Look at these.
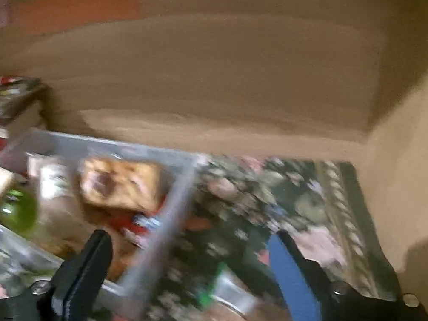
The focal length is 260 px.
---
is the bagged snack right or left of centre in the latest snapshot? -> left
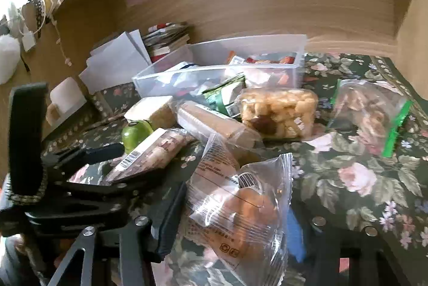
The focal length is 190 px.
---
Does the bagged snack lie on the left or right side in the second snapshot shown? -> right
